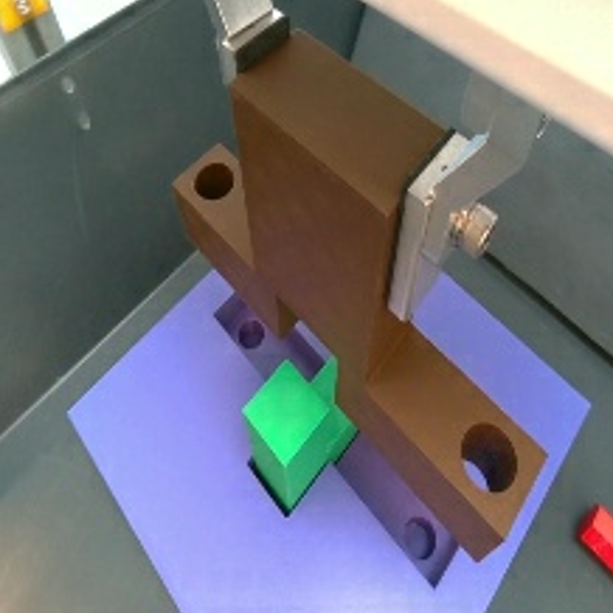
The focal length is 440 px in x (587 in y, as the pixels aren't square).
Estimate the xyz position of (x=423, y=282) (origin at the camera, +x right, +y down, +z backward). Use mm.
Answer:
(32, -5, -121)

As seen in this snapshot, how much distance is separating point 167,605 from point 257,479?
3.20 inches

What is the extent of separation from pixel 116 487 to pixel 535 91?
250 millimetres

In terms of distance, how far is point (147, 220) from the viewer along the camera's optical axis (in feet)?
1.138

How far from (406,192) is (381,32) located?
0.347m

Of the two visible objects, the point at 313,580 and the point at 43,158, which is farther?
the point at 43,158

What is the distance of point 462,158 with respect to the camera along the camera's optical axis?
0.099 meters

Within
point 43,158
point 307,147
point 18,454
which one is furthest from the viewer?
point 18,454

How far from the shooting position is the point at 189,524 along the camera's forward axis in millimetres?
238

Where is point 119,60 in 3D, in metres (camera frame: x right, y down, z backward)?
(-0.126, -0.124, -0.294)

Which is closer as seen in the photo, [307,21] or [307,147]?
[307,147]

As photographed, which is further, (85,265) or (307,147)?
(85,265)

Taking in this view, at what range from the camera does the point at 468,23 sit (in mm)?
72

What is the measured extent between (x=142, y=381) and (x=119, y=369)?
1.7 centimetres

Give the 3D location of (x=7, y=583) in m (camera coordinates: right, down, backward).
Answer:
(-0.188, 0.131, -0.273)

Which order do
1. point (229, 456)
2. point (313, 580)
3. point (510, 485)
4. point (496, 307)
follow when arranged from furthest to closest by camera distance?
point (496, 307)
point (229, 456)
point (313, 580)
point (510, 485)

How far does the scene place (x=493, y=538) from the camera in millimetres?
141

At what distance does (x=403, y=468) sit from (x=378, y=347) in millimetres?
44

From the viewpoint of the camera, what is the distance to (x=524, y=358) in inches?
11.02

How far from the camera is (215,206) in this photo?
0.199 m

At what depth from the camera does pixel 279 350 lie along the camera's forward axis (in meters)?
0.308

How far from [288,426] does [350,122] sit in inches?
4.71

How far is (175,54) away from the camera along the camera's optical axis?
0.318 meters
